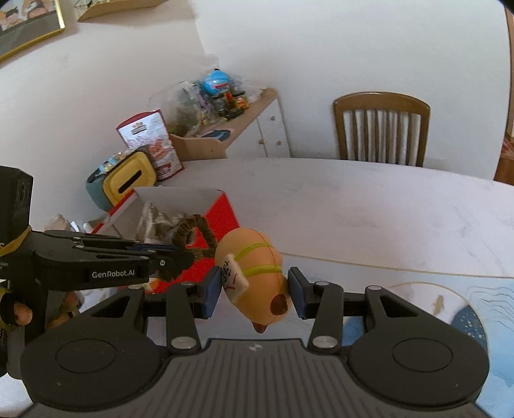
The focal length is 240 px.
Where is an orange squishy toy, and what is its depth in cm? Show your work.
Pixel: (253, 280)
Endpoints: (226, 288), (282, 269)
Size in the image = √((282 − 226)² + (288 − 269)²) = 59 px
True size ≈ 3.4 cm
Distance = focal length × true size / size in the image = 240 × 3.4 / 59 = 13.8 cm
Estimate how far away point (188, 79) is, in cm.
101.1
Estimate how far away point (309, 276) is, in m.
0.366
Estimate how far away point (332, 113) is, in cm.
109.4
